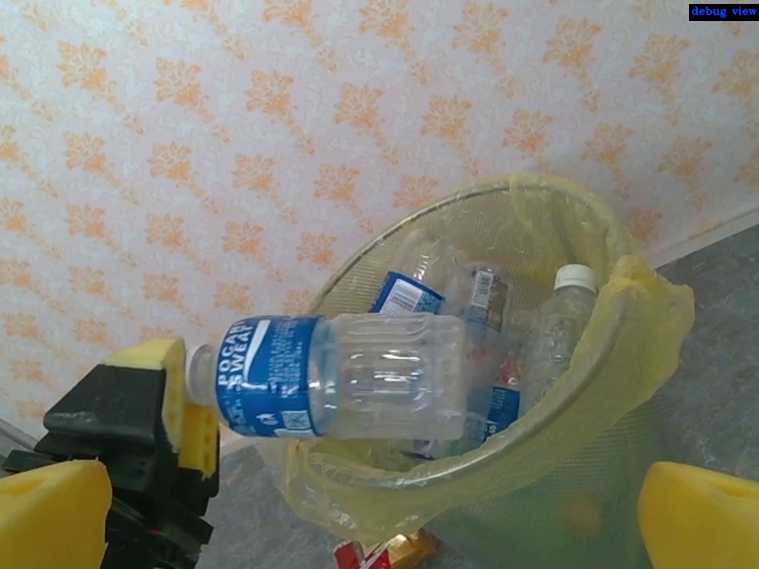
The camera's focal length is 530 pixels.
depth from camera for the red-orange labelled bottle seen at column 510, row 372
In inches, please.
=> 15.9
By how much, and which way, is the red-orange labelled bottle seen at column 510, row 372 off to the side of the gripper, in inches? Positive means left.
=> -4.1
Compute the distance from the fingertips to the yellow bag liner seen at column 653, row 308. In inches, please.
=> 9.6
